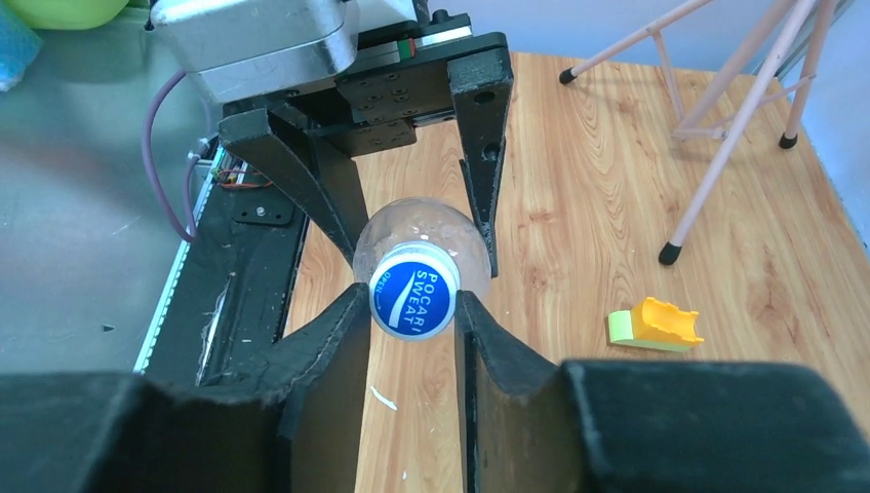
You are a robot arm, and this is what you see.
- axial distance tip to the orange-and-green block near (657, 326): 12.9 cm
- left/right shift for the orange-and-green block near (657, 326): right 22.4 cm
